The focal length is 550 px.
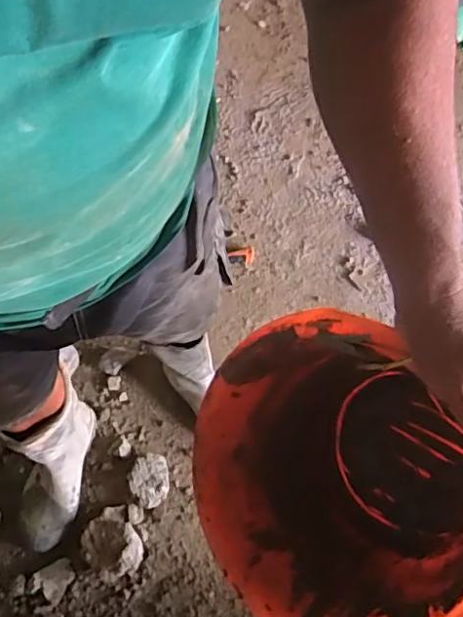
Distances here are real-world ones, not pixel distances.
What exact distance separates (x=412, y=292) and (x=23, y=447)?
27.46 inches

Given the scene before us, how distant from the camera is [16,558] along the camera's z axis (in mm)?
1061

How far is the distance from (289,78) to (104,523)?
4.801 feet

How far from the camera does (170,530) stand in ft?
3.621

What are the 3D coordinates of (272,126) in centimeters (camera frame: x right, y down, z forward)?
(12.9, -57.5, 168.2)

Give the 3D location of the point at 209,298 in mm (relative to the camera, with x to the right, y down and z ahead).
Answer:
(-32, -15, 769)

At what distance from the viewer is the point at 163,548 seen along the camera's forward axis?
108.7cm

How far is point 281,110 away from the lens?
67.86 inches

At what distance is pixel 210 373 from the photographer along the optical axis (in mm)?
1082

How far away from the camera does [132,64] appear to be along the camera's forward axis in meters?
0.252

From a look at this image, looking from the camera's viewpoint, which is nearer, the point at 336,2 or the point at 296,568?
the point at 336,2

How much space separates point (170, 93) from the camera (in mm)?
282

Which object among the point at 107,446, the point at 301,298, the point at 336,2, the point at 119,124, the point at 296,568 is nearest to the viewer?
the point at 119,124

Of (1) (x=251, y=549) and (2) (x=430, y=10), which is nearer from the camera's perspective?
(2) (x=430, y=10)

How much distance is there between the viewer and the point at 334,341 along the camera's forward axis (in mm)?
461

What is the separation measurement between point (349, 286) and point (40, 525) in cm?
89.7

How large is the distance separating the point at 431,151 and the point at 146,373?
0.983m

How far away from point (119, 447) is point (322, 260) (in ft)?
2.275

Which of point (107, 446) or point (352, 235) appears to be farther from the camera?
point (352, 235)

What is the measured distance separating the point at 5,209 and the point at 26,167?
24 millimetres

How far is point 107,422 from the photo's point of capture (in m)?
1.190

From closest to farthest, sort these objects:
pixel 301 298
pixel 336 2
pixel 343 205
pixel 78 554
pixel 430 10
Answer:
pixel 430 10 → pixel 336 2 → pixel 78 554 → pixel 301 298 → pixel 343 205

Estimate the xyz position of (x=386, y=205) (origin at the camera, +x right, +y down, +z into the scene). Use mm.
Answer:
(110, -74, 384)
